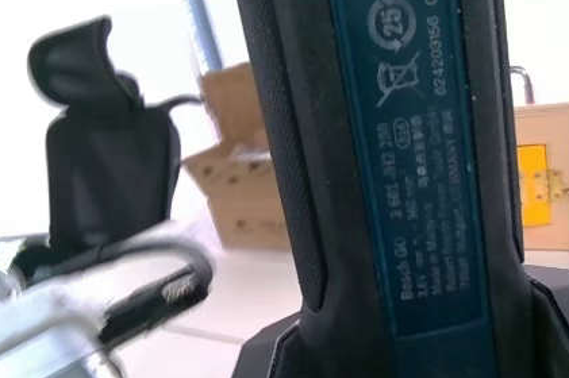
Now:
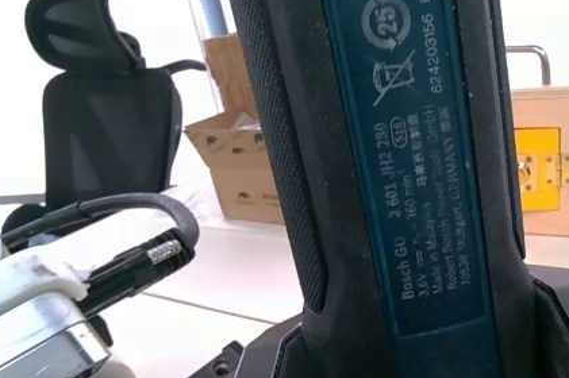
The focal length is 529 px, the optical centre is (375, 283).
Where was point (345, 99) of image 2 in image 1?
moved
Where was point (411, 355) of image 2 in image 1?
moved
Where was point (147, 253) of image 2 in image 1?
moved
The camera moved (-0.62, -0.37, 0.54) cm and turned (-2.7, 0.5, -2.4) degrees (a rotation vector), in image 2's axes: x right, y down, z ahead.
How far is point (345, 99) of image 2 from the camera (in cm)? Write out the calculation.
Same point in image 1: it moved, so can't triangulate
Estimated depth ≈ 6.3 cm
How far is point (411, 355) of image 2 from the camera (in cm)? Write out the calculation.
Same point in image 1: it moved, so can't triangulate
Estimated depth ≈ 7.4 cm
